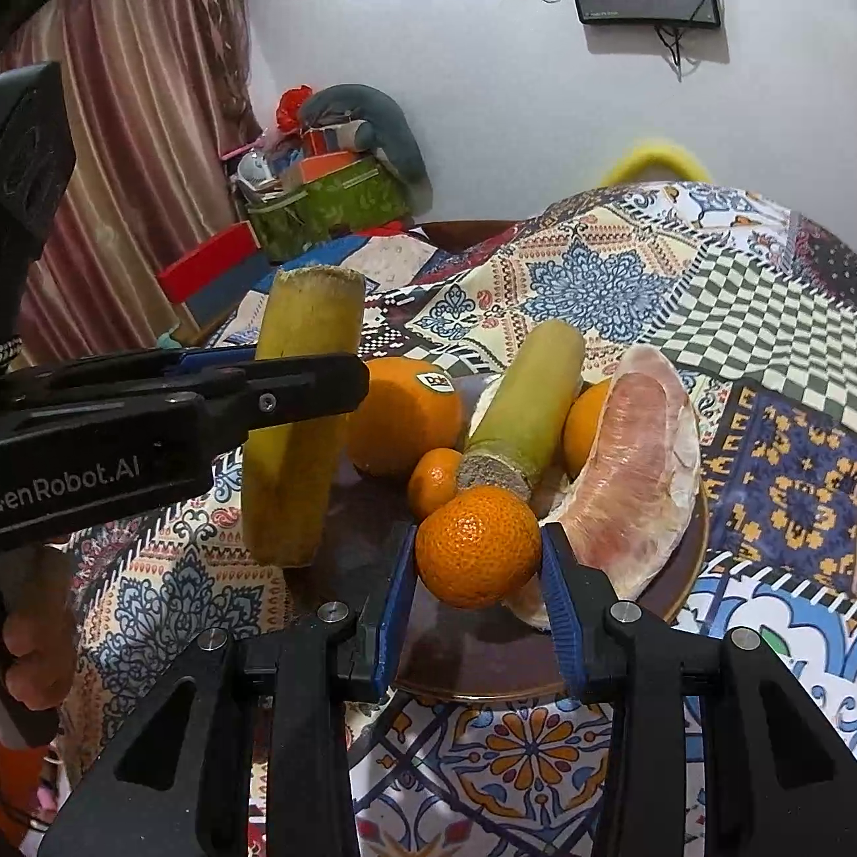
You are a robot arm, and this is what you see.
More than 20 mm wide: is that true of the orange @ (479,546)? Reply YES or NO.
YES

